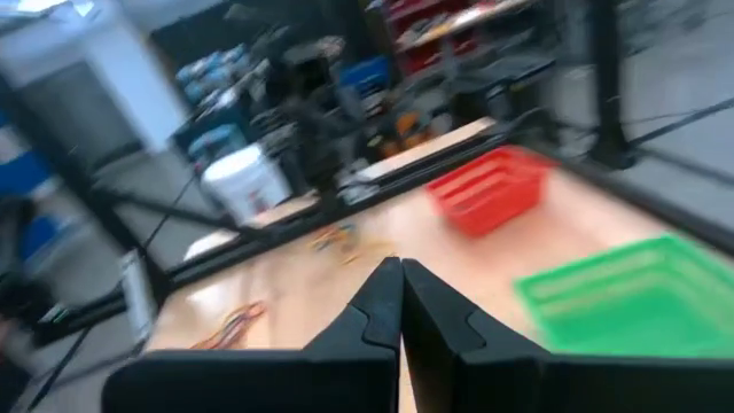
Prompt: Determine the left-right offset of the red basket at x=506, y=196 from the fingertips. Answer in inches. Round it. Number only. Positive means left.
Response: -7

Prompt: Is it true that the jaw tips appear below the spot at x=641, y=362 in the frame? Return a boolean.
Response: False

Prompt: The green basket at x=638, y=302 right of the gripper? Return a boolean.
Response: True

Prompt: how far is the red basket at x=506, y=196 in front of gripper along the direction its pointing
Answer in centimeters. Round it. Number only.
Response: 38

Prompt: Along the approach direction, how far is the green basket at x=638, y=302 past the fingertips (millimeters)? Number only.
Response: 204

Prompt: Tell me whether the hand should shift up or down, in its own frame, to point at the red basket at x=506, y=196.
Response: down

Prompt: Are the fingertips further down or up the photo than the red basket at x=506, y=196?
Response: Down

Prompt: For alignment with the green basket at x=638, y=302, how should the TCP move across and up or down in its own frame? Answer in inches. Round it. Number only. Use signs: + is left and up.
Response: -10, -6

